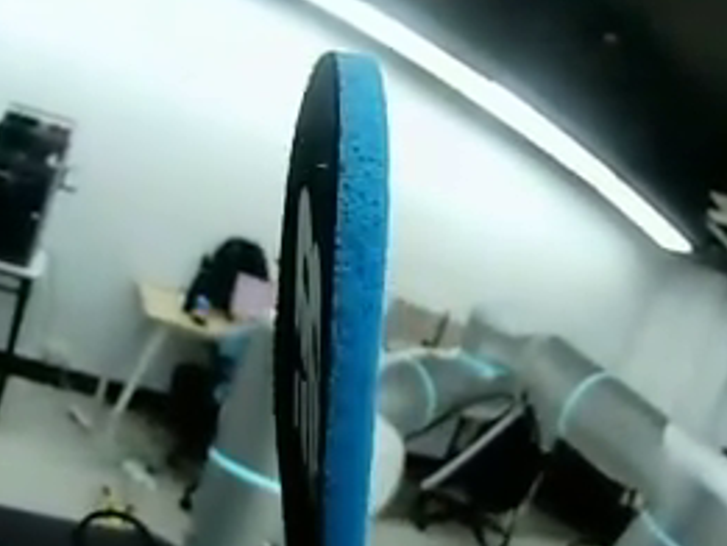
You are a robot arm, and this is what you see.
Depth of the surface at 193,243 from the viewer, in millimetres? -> 3022 mm.
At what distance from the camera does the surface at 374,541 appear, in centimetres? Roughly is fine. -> 280 cm.
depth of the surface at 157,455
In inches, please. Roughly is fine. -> 107 in.
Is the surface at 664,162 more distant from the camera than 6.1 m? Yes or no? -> No.
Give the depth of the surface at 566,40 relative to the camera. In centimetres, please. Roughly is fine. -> 336 cm.
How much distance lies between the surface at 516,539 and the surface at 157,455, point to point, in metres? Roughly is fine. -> 2.38 m.
